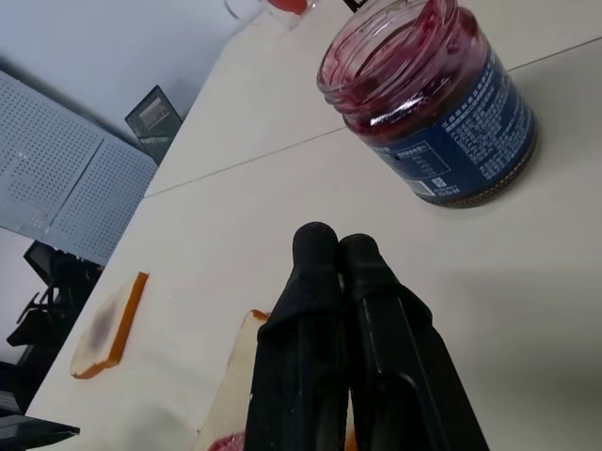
distant one of the point at (517, 357), the point at (119, 378) = point at (119, 378)
which farther the point at (76, 130) or the point at (467, 124) = point at (76, 130)
distance from camera to the point at (472, 69) (millimetres) = 126
the point at (18, 118) distance to camera (millimetres) = 1264
straight-line distance the point at (472, 69) to the point at (467, 124) (millimetres) = 18
camera depth of the point at (229, 47) (millimetres) = 778
